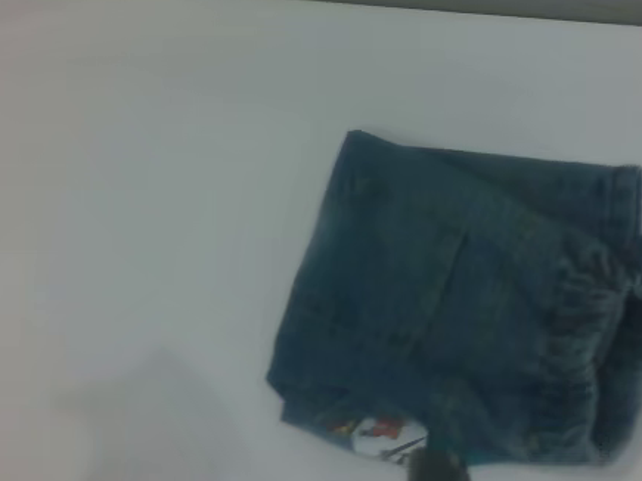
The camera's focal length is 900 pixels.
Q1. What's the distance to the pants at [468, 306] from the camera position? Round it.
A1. 63 cm.

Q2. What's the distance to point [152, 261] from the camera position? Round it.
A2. 78 cm.

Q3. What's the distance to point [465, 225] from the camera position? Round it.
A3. 66 cm.

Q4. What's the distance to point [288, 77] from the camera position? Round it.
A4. 80 cm.

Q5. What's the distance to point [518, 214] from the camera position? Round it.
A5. 64 cm.

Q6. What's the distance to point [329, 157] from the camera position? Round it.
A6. 75 cm.

